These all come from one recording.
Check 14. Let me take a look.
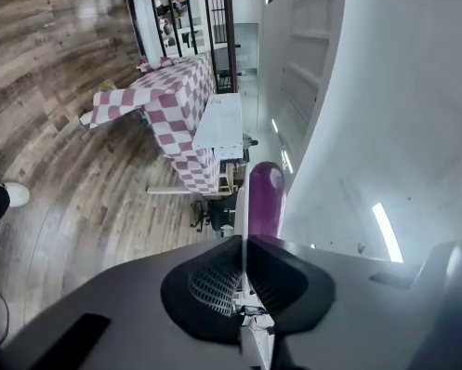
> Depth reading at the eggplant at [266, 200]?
about 13 cm
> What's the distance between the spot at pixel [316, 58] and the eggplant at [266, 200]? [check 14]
about 516 cm
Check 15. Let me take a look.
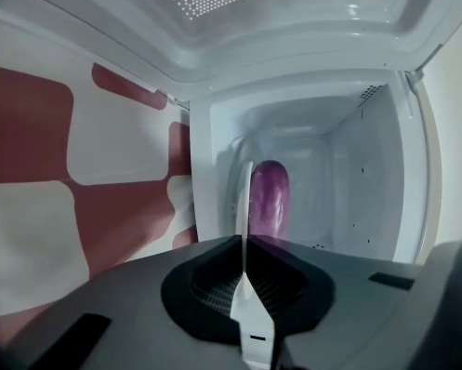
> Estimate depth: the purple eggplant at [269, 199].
about 14 cm
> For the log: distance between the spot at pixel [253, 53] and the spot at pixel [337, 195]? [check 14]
about 617 cm
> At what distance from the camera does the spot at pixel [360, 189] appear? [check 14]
about 234 cm
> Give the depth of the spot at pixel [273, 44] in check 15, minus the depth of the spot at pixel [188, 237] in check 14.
-230 cm
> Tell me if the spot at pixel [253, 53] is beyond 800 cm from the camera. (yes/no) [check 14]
no
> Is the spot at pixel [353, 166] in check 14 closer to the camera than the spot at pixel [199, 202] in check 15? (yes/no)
no
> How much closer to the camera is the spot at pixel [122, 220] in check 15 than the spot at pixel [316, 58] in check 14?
262 cm
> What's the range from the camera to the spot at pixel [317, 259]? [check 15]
about 6 cm
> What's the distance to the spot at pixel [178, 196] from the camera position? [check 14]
about 208 cm
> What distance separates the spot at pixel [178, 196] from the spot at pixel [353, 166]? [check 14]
about 361 cm
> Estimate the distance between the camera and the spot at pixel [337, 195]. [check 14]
about 312 cm
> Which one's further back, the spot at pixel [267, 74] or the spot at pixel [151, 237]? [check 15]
the spot at pixel [151, 237]
